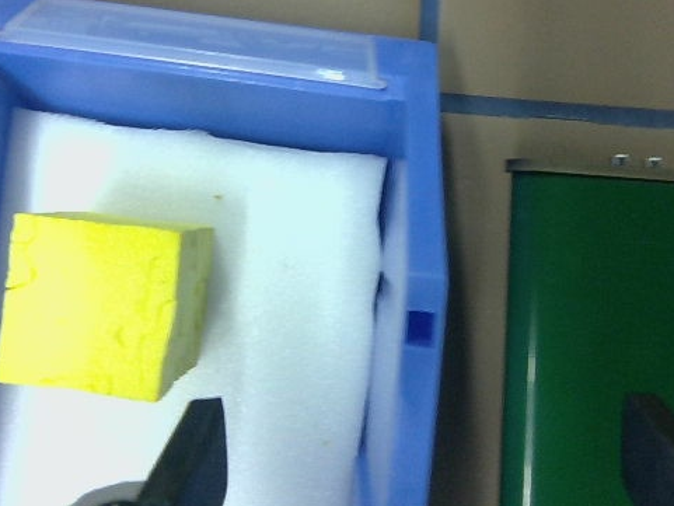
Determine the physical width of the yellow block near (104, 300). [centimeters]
approx. 7.5 cm
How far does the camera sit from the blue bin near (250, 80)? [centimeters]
approx. 26.2 cm
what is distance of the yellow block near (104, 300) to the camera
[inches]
approx. 9.0 in
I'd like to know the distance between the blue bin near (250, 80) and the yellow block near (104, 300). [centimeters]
approx. 10.0 cm
